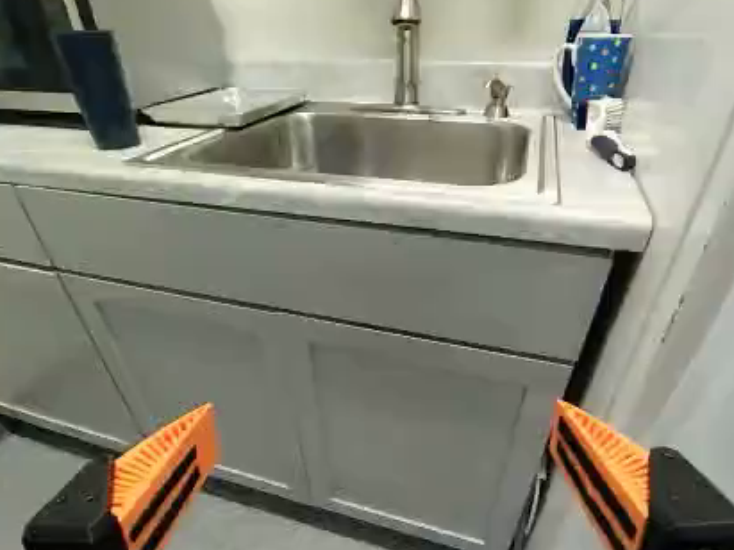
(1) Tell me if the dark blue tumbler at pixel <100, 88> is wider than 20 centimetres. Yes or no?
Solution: no
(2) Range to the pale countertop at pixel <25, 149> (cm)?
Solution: approx. 71.5 centimetres
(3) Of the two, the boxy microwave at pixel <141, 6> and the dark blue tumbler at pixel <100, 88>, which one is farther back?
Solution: the boxy microwave
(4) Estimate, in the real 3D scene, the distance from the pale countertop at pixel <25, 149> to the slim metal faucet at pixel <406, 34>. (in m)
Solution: approx. 0.747 metres
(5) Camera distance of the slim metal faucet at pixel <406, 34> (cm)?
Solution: approx. 88.2 centimetres
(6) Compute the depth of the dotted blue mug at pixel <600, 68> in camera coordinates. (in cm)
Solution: approx. 74.4 centimetres
